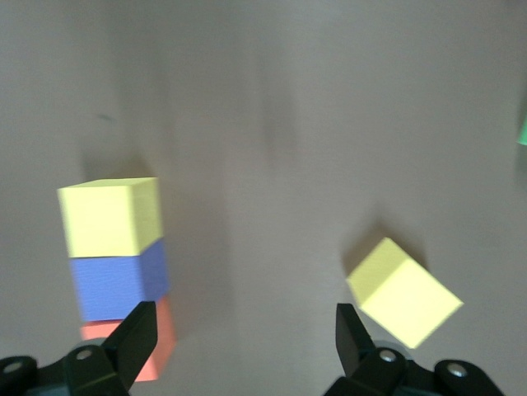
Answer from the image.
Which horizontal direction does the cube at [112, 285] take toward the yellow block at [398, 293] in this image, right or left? right
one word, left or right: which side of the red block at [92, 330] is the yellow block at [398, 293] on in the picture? right
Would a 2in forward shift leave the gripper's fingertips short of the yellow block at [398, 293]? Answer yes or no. yes
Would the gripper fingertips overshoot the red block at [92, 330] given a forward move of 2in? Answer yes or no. no
